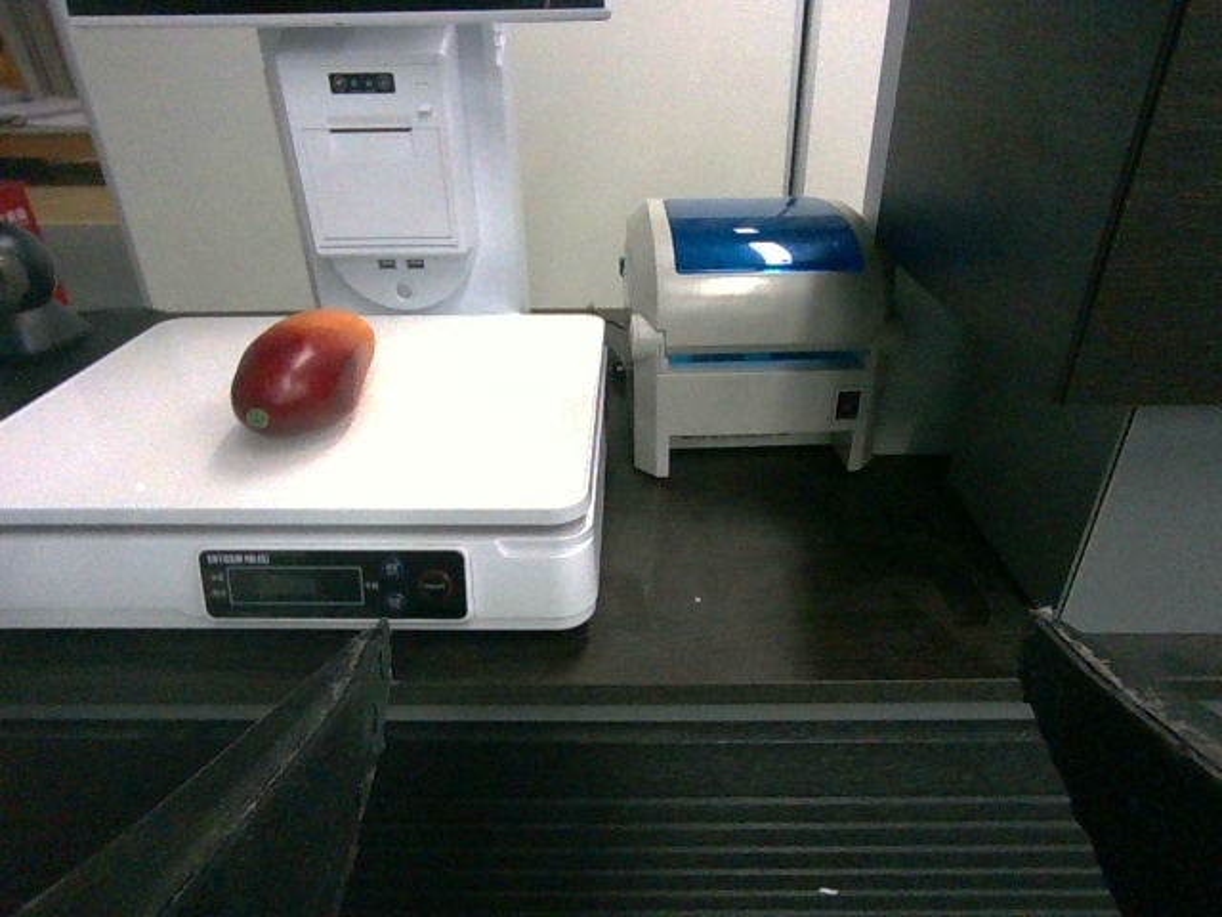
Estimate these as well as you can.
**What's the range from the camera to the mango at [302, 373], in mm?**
398 millimetres

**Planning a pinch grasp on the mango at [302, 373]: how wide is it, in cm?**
6.8 centimetres

